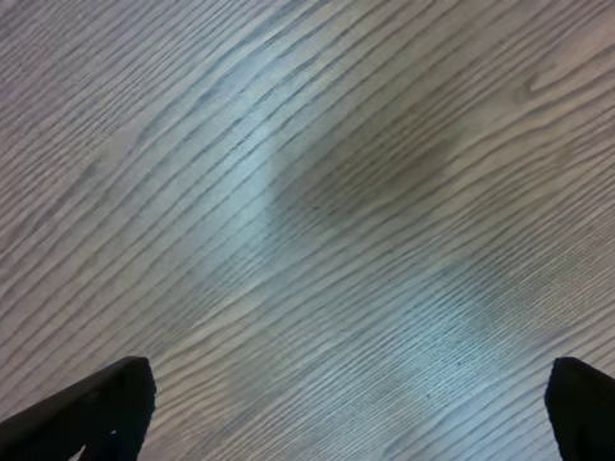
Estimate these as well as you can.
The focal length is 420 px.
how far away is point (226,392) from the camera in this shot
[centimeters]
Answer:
about 30.5 centimeters
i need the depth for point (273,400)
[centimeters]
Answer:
about 30.5 centimeters
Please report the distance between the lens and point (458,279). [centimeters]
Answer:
about 27.8 centimeters
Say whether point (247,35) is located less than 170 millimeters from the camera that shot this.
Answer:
no
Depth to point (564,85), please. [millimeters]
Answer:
about 244 millimeters
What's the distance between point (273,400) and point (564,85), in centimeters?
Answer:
about 28.9 centimeters
